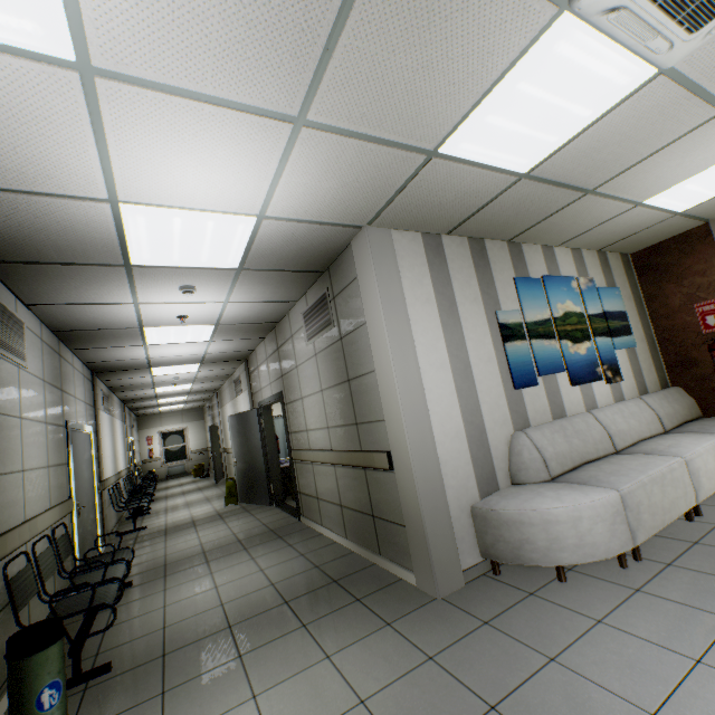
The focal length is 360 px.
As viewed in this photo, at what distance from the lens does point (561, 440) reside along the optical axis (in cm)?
372

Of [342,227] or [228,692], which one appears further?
[342,227]

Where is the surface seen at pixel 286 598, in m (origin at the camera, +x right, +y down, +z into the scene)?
(-0.67, 2.28, 3.38)

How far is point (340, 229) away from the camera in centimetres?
336

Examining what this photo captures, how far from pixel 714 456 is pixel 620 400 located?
115cm

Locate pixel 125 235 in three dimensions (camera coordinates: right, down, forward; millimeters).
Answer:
(-1854, -978, 2859)

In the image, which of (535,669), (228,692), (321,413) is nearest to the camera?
(535,669)

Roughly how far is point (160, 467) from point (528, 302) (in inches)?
734

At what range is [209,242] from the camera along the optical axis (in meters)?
3.18

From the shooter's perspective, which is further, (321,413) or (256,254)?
(321,413)

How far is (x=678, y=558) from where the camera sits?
9.37ft

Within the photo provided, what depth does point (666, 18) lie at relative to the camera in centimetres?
179

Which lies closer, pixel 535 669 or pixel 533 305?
pixel 535 669

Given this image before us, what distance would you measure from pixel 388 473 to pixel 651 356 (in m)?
4.77

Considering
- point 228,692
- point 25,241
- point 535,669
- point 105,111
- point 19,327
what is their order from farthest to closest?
point 19,327 > point 25,241 > point 228,692 > point 535,669 > point 105,111

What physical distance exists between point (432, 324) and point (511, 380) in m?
1.14

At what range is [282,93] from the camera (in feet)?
6.14

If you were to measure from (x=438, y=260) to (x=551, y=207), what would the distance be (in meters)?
1.27

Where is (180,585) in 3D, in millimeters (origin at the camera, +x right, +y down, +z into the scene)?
(-2053, 2649, 4145)

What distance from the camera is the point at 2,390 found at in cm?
302

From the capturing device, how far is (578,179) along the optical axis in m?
3.25

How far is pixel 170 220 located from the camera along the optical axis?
2758 mm

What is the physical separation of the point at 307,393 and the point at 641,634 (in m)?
4.04
